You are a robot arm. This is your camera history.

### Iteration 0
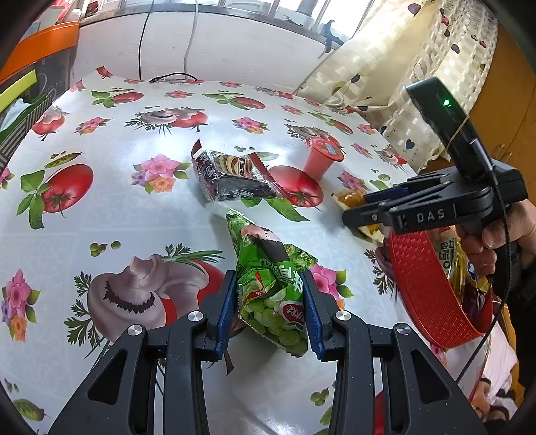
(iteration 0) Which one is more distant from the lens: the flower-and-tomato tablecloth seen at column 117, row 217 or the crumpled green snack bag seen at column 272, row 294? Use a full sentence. Checking the flower-and-tomato tablecloth seen at column 117, row 217 against the crumpled green snack bag seen at column 272, row 294, the farther from the camera turns out to be the flower-and-tomato tablecloth.
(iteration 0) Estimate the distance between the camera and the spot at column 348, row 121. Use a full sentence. The range from the camera to the spot at column 348, row 121 is 20.2 in.

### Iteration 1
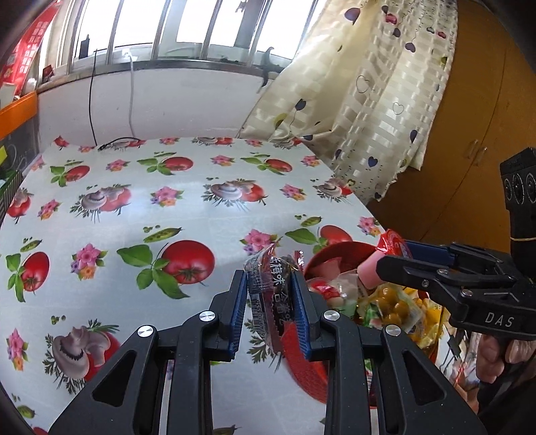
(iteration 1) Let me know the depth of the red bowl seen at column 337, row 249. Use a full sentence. The estimated depth of the red bowl seen at column 337, row 249 from the camera is 9.8 in.
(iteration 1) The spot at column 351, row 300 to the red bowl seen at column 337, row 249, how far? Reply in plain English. Straight-line distance, the spot at column 351, row 300 to the red bowl seen at column 337, row 249: 3.4 in.

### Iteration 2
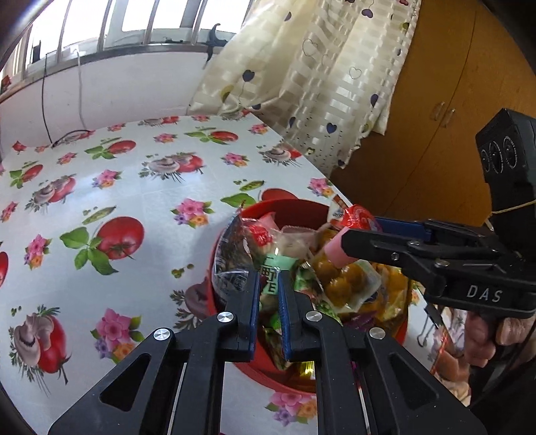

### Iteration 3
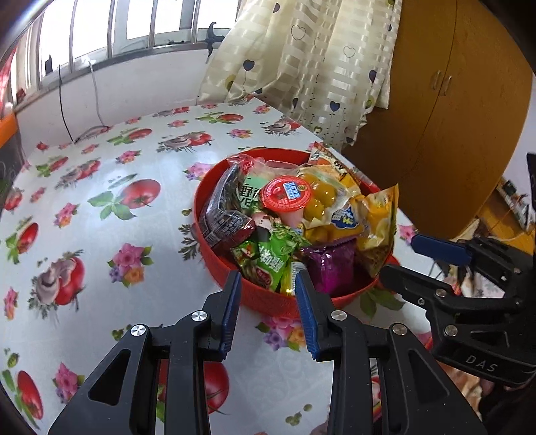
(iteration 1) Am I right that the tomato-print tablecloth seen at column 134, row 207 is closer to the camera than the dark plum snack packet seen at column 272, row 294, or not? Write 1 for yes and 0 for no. 0
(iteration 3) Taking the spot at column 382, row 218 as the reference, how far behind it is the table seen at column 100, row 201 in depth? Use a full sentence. Depth-wise, the table seen at column 100, row 201 exceeds the spot at column 382, row 218 by 2.0 in.
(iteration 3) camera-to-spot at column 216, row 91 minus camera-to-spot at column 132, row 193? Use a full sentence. Relative to the camera, the spot at column 216, row 91 is deeper than the spot at column 132, row 193 by 11.9 in.
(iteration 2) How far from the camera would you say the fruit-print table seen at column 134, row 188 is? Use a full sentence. The distance between the camera and the fruit-print table seen at column 134, row 188 comes out to 10.4 in.
